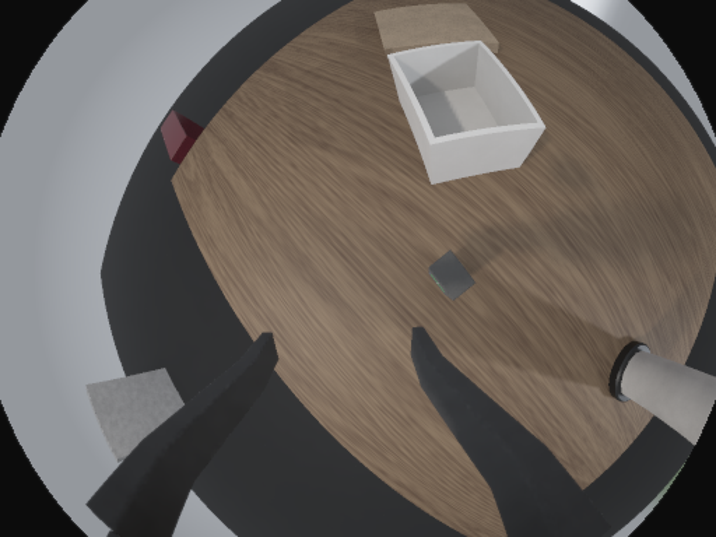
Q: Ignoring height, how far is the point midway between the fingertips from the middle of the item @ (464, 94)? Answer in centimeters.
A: 24.9 centimeters.
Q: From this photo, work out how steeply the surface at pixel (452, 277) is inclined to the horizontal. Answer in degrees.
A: 0 degrees.
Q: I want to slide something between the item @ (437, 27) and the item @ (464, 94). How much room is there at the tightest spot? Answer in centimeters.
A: 9.5 centimeters.
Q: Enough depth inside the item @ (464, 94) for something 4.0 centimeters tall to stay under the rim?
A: Yes.
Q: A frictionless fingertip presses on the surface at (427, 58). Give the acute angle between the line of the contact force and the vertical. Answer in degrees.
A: 90 degrees.
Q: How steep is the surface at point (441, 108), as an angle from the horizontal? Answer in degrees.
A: 0 degrees.
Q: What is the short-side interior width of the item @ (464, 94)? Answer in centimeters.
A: 11.1 centimeters.
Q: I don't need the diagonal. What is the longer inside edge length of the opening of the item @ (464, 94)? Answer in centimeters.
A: 13.5 centimeters.
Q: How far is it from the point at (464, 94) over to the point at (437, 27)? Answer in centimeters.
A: 17.7 centimeters.
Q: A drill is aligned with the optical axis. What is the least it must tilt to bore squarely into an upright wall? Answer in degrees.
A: 73 degrees.
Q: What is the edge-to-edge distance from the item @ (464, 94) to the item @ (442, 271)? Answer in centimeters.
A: 9.5 centimeters.
